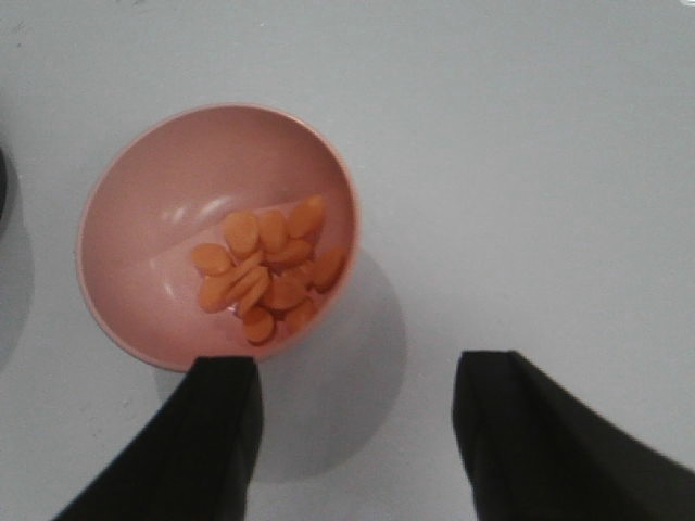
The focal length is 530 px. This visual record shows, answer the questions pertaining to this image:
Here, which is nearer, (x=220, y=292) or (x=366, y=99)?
(x=220, y=292)

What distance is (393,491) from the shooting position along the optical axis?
0.834ft

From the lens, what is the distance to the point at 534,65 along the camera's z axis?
0.335m

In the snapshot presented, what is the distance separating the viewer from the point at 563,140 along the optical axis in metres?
0.313

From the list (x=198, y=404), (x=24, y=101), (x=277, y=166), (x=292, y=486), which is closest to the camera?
(x=198, y=404)

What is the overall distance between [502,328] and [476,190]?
0.081 meters

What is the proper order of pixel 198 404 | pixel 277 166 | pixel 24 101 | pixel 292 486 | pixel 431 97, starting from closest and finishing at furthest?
1. pixel 198 404
2. pixel 292 486
3. pixel 277 166
4. pixel 431 97
5. pixel 24 101

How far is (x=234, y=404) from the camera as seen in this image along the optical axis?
0.321ft

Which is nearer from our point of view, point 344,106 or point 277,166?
point 277,166

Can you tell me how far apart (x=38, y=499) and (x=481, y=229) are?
0.269m

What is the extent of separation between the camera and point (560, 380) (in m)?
0.265

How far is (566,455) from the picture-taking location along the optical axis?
8.0 cm

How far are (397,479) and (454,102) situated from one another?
217 millimetres

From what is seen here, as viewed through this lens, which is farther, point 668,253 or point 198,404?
point 668,253

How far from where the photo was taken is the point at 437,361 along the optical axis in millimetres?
274

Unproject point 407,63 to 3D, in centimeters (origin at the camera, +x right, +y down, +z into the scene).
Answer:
(4.1, -11.9, 34.5)

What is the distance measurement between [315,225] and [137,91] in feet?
0.553

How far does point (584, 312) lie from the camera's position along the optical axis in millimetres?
276

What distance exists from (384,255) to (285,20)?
187mm

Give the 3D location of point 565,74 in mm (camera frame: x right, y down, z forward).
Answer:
(135, -106, 330)

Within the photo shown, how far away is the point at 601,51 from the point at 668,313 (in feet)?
0.545

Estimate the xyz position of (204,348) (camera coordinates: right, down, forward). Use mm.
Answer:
(-69, 50, 265)

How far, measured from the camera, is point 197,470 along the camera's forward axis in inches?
3.30
